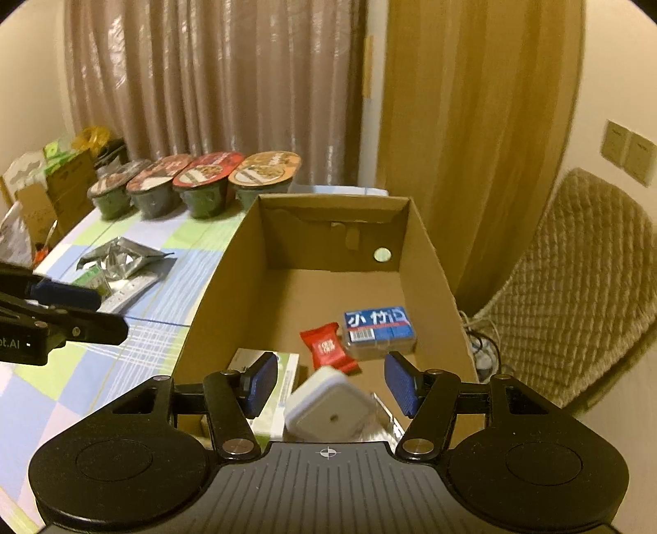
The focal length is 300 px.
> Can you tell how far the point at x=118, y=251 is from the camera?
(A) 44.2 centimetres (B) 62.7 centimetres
(A) 44.2 centimetres
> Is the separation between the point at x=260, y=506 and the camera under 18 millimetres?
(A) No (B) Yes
(A) No
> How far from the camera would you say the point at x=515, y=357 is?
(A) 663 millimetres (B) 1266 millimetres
(A) 663 millimetres
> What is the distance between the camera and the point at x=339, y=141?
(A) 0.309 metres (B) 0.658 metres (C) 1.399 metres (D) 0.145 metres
(C) 1.399 metres
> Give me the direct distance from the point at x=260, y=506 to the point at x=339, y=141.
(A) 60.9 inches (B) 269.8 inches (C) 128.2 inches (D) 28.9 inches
(A) 60.9 inches
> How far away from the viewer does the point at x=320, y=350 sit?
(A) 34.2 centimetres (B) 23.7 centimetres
(A) 34.2 centimetres
